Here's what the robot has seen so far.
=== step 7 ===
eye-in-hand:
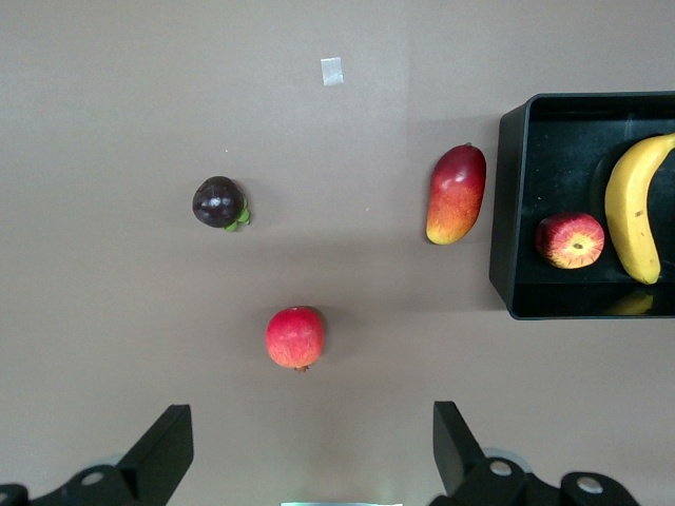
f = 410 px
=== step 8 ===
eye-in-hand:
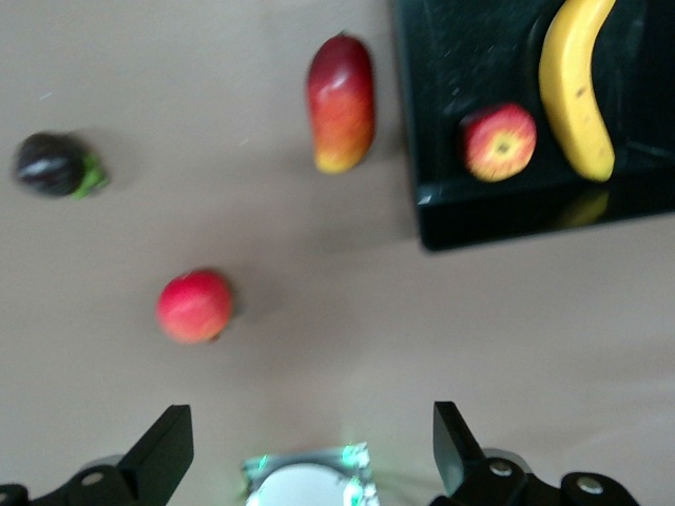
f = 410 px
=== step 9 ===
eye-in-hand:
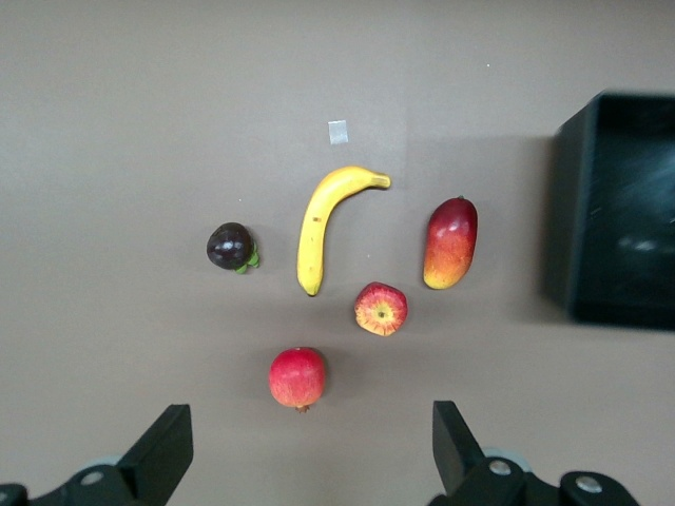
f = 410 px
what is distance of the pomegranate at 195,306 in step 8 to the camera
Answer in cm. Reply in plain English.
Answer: Around 43.5 centimetres.
